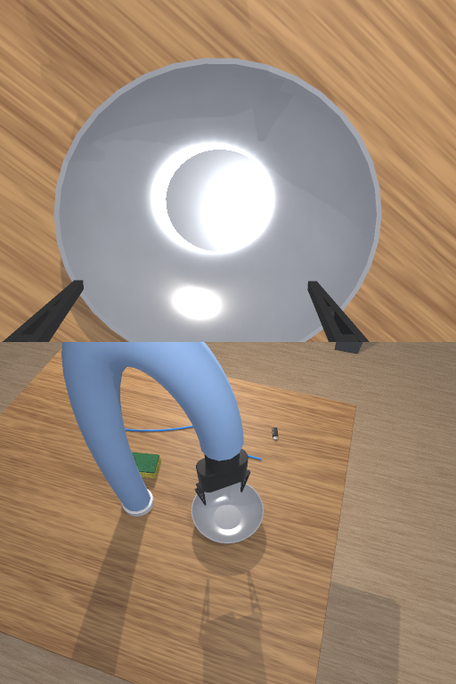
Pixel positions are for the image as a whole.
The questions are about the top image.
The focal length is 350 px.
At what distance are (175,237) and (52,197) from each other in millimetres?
95

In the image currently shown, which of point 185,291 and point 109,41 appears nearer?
point 109,41

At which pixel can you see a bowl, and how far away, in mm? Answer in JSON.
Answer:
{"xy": [216, 205], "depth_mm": 257}

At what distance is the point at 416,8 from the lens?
0.23 m

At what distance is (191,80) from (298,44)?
83 mm

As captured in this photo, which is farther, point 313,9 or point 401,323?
point 401,323

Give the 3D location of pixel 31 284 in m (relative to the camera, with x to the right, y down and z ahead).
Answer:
(-0.154, 0.089, 0.272)

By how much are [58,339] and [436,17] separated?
374 millimetres

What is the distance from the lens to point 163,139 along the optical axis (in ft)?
0.78

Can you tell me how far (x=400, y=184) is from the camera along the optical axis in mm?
261

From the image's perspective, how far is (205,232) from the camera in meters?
0.26

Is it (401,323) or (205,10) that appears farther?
(401,323)

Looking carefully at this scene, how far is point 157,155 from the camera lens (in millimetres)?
244

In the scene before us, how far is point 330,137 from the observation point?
21.7 cm

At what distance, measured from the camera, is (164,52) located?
23.5 cm

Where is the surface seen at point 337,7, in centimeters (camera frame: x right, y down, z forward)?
(7.3, -10.9, 23.2)

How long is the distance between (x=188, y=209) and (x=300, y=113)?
0.11 m

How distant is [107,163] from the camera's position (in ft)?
0.74
